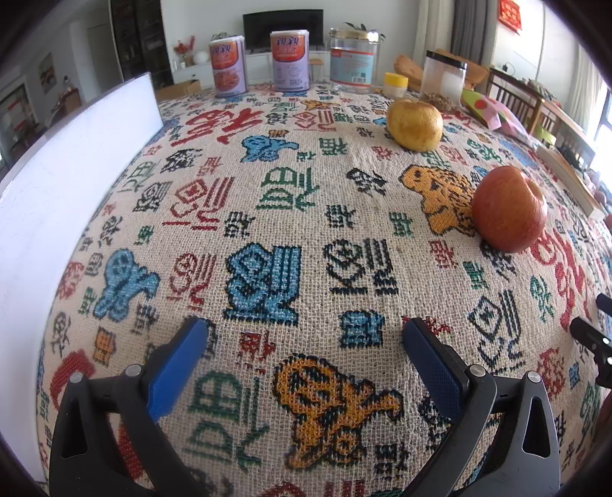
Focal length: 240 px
> Let me check the distance from the black-lidded jar at (444,77) to the patterned tablecloth at (298,229).
43.0 cm
> If I'm looking through this camera, how far away is the black-lidded jar at (444,77)?
28.5 cm
> How much distance separates the camera from the yellow pear at (414,124)?
18.8 cm
> depth check: the patterned tablecloth at (298,229) vs the yellow-lidded cup at (395,85), which is farther
the yellow-lidded cup
> Work out which of the surface at (257,121) and the surface at (446,334) is closer to the camera.
the surface at (446,334)
> Estimate depth: the surface at (277,241).
14.5 cm
